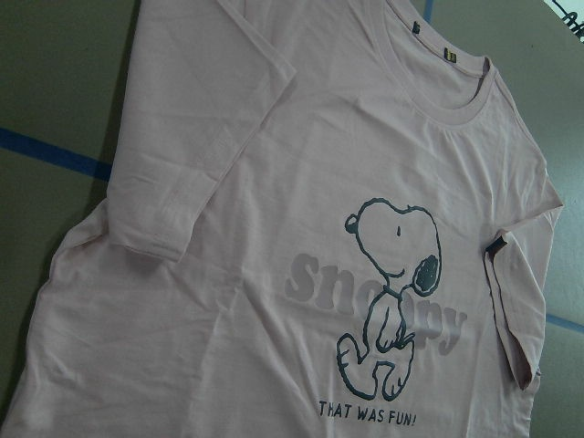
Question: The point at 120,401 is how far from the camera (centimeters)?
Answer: 24.2 cm or so.

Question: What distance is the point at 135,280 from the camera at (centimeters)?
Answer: Around 25.2 cm.

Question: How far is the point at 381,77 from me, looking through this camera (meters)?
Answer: Roughly 0.376 m.

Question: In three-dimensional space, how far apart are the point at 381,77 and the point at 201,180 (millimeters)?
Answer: Best guess: 199 mm.

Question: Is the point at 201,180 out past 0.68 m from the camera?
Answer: no

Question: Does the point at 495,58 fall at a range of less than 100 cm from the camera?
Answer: yes

